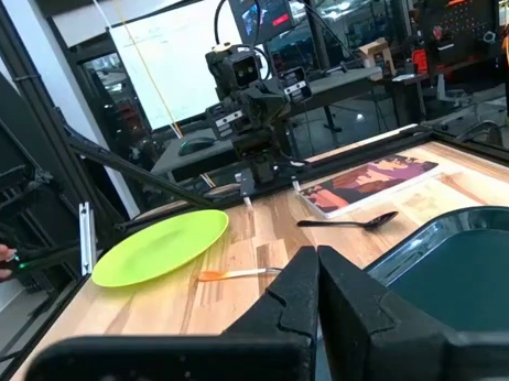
**Question:** Shift needed to aim at the tray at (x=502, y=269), excluding any forward motion?
**Answer:** 20.2cm to the right and 12.9cm down to line up with the tray.

**Question:** Left/right offset of the dark spoon with respect to the end effector?
**Answer:** I'd say 10.9cm to the right.

**Question:** fingertips to the tray, forward component along the approach axis only?
**Answer:** It's 20.8cm.

**Question:** How much approach distance remains between the fingertips and the dark spoon?
**Answer:** Roughly 36.5cm ahead of the tips.

